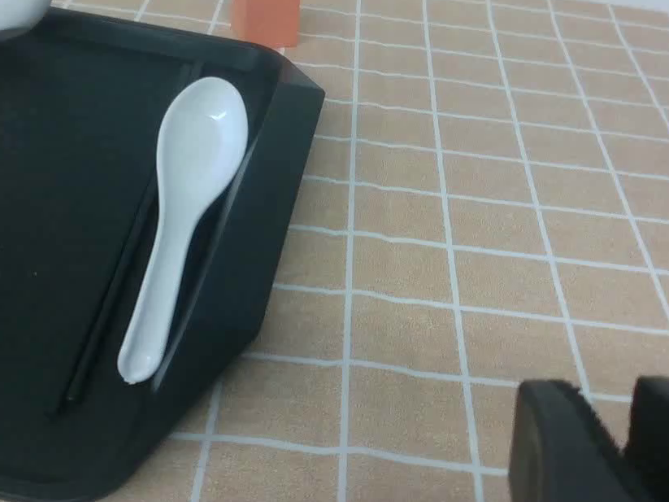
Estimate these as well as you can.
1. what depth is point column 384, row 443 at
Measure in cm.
Estimated at 27.5 cm.
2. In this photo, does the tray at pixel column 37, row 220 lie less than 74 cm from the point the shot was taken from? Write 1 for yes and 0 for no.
1
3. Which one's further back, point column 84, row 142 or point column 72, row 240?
My answer is point column 84, row 142.
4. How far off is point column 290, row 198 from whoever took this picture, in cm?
The camera is 32.8 cm from point column 290, row 198.
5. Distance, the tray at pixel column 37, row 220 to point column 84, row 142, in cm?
Looks like 6.1 cm.
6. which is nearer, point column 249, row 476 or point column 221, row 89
Going with point column 249, row 476.
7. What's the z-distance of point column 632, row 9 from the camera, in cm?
Somewhere near 60.3 cm.
